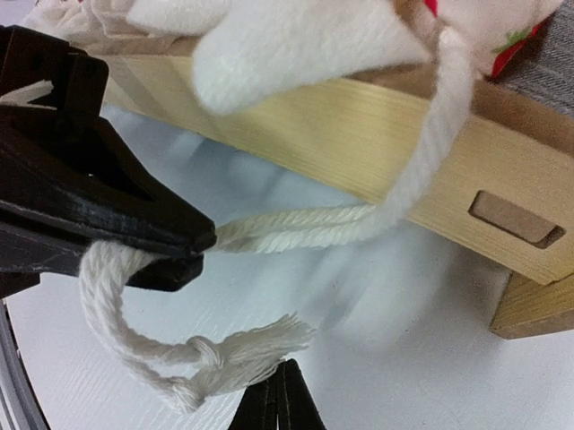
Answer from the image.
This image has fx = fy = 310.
1. Is the point at [277, 353] at less than 0.05 m from the camera? Answer yes or no.
no
2. What is the distance between the camera and the point at [53, 98]? Roughly is fine. Tell me briefly.
About 0.09 m from the camera.
3. From where this photo was taken, how far away is the point at [368, 187]? Roughly is fine. Tell me briefly.
Estimated at 0.08 m.
